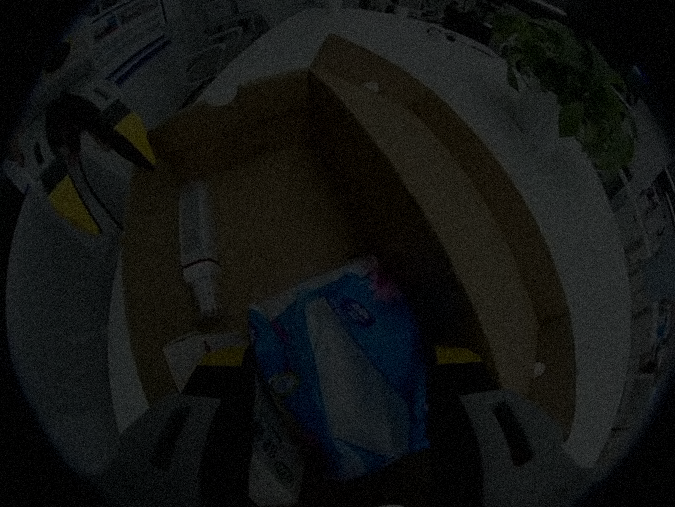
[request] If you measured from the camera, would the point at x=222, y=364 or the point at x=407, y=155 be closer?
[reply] point at x=222, y=364
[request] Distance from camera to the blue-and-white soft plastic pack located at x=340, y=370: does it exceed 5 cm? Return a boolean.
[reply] True
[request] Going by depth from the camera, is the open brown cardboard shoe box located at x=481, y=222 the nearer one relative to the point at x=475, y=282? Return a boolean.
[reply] False
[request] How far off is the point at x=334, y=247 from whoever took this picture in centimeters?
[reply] 17.7
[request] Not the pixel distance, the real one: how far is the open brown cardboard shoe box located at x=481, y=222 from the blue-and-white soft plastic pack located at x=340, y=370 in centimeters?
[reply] 14.2
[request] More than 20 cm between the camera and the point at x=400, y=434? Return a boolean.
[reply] False
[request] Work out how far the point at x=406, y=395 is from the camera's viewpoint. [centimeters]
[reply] 9.1
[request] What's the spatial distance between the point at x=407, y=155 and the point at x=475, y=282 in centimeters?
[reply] 8.0
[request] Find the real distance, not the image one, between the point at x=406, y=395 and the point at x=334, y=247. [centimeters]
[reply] 12.0
